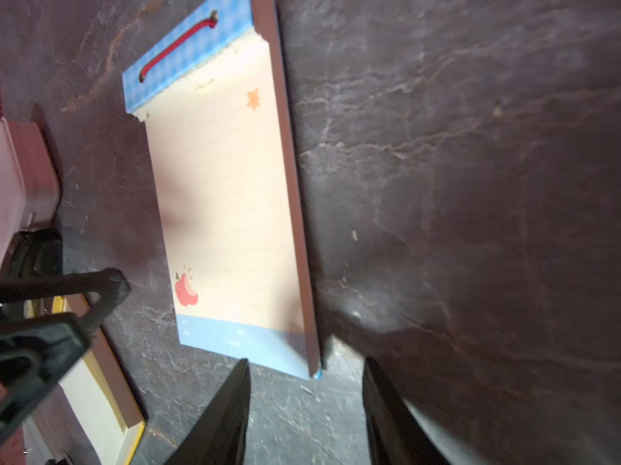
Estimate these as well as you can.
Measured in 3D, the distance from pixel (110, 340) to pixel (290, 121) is 24.5 cm.
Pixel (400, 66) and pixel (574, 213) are 6.1 cm apart.
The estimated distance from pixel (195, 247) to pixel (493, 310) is 12.8 cm.
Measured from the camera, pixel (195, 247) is 13.5 cm away.
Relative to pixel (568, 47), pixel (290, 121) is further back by 4.3 cm.
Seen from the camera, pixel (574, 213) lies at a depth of 6.8 cm.
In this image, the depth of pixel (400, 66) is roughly 8.4 cm.
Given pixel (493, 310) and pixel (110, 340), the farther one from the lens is pixel (110, 340).
